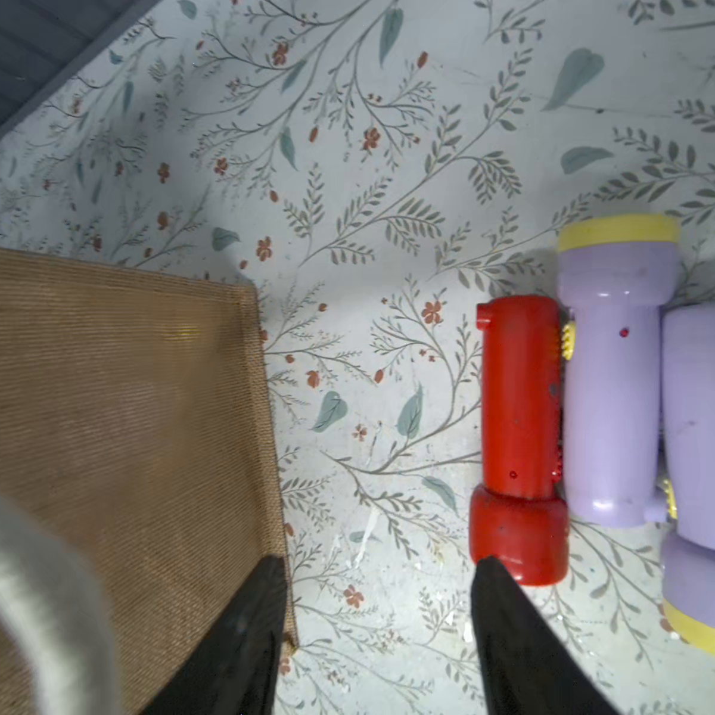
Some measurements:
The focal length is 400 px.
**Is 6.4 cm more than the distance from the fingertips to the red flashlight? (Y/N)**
N

